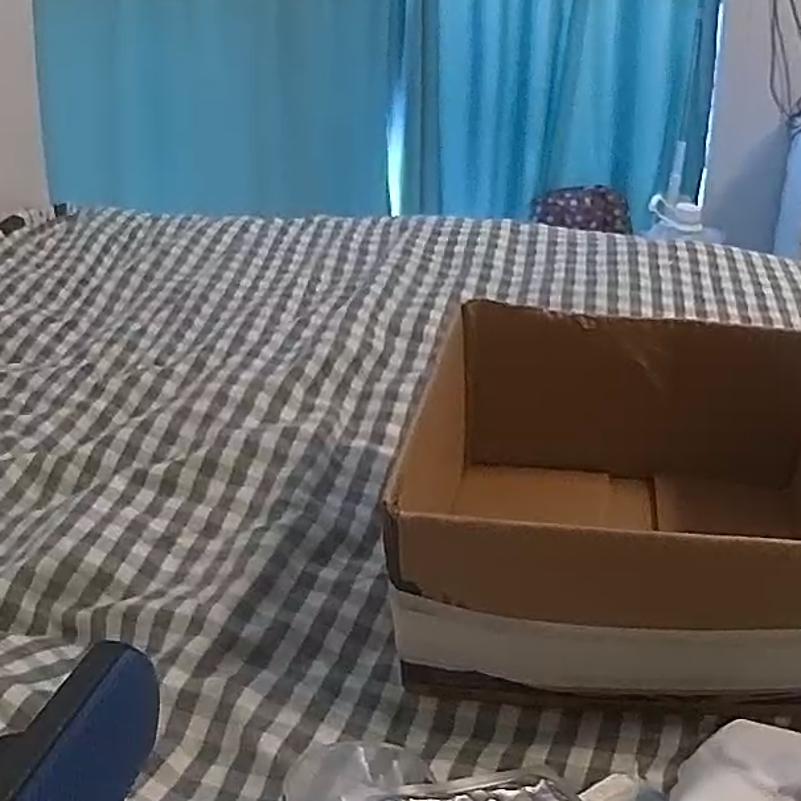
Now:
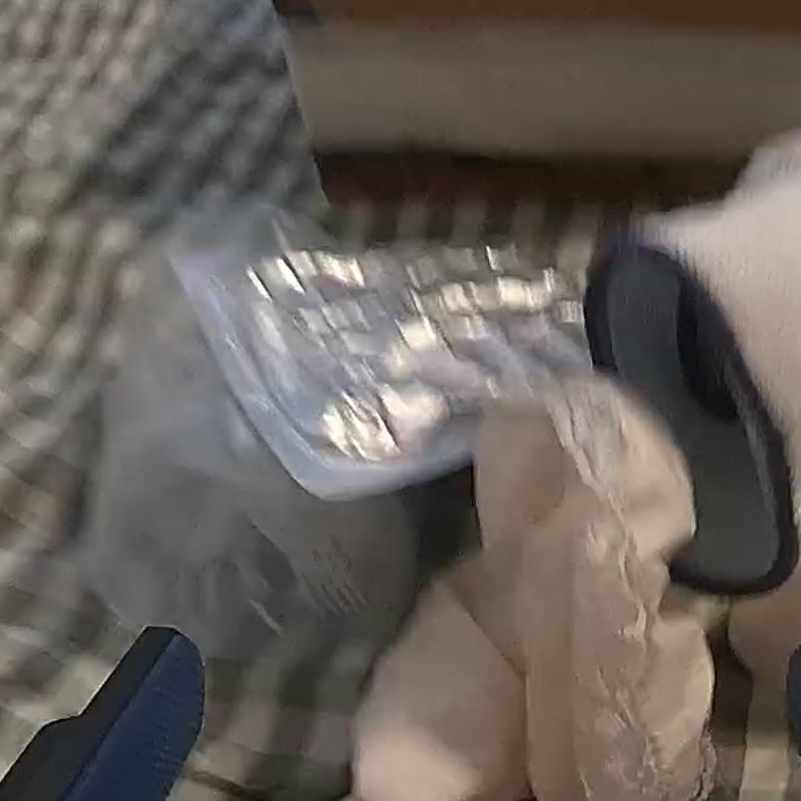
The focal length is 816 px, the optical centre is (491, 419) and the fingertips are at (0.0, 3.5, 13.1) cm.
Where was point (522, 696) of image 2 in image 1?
out of view
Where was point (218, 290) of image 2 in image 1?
out of view
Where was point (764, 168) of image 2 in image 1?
[704, 758]
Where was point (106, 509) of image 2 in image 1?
out of view
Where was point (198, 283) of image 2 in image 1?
out of view
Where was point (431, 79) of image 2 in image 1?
[491, 642]
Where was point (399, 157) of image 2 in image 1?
[462, 675]
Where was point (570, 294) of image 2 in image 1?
out of view
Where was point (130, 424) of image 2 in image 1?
out of view
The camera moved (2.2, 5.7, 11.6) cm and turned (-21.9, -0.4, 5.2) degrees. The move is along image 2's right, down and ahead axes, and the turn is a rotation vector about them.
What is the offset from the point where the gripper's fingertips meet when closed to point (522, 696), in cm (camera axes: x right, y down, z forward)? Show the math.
Same point in image 1: out of view, so can't triangulate
Estimated depth ≈ 11.7 cm
Right of the camera = (x - centre x) · depth / focal length = (522 - 491) · 11.7 / 816 = 0.4 cm
Down from the camera = (y - centre y) · depth / focal length = (696 - 419) · 11.7 / 816 = 4.0 cm
Offset = (right, down, depth) - fingertips = (0.4, 4.0, 11.7) - (0.0, 3.5, 13.1) = (0.4, 0.5, -1.4) cm
Between the fingers? yes
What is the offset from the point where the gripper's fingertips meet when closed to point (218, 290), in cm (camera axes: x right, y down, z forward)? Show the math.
Same point in image 1: out of view, so can't triangulate
Estimated depth ≈ 14.2 cm
Right of the camera ≈ -5.0 cm
Down from the camera ≈ -2.4 cm
Offset = (right, down, depth) - fingertips = (-5.0, -2.4, 14.2) - (0.0, 3.5, 13.1) = (-5.0, -5.9, 1.1) cm
Between the fingers? no
